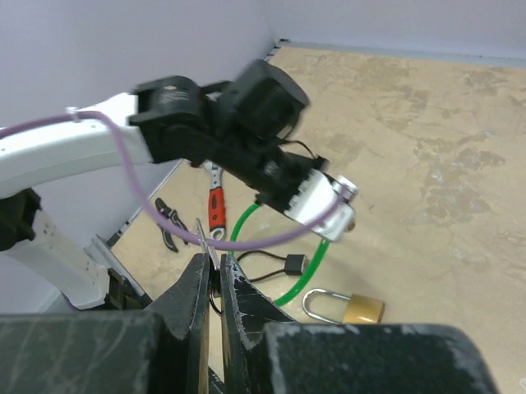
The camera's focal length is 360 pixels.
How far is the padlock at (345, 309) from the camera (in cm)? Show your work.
Real size ≈ 11.8 cm
Edges: (303, 302), (382, 315)
Size in pixels = √((382 - 303)² + (315 - 302)²) = 80 px
Distance = focal length · real size / size in pixels = 360 · 11.8 / 80 = 53.1 cm
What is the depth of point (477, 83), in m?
0.610
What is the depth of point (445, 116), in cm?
60.5
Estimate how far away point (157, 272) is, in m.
0.752
